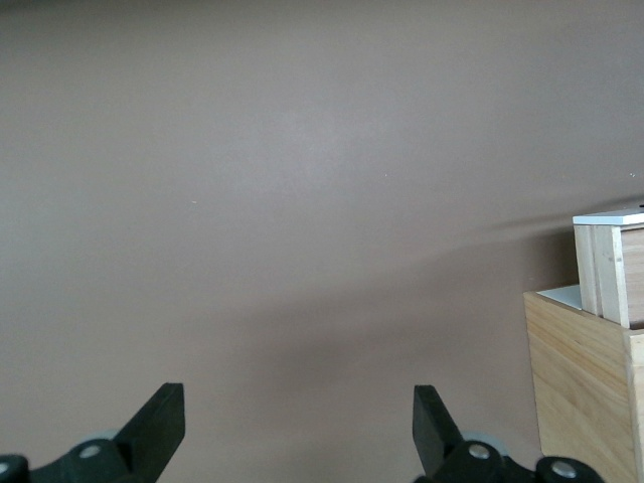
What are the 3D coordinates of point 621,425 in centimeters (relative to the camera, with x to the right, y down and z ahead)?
(30.9, 18.7, 40.3)

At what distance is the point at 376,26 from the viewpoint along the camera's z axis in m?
0.544

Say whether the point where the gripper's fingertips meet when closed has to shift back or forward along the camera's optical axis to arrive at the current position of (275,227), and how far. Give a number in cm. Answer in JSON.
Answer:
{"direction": "forward", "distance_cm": 40.8}

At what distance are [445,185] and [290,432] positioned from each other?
0.443 m

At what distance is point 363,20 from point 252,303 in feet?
1.431

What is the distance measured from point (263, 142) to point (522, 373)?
0.523m

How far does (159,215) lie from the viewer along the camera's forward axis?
1.873 ft

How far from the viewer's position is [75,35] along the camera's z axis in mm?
546

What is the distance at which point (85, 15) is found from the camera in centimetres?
54.4

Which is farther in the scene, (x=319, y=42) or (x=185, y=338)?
(x=185, y=338)

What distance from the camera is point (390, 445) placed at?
1.986 feet

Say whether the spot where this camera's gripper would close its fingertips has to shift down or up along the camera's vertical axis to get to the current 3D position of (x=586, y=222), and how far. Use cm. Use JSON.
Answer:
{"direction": "up", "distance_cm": 8.9}

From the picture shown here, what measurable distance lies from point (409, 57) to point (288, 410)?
21.67 inches

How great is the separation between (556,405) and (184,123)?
647 millimetres

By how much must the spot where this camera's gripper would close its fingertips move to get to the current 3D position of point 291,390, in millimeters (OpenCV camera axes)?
(-42, 161, 433)

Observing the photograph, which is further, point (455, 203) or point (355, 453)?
point (355, 453)

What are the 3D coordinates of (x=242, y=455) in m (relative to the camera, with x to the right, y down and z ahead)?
(-0.130, 0.329, 0.608)

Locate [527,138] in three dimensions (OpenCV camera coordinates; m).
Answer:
(0.293, -0.156, 0.560)

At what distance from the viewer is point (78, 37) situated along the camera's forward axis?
546 millimetres

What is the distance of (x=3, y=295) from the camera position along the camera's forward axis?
0.585 m

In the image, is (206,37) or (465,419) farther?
(465,419)

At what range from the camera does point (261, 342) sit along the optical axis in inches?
23.26

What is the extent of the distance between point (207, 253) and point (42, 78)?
13.34 inches

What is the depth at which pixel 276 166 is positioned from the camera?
56.3 cm

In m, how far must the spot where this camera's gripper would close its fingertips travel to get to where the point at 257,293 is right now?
0.429
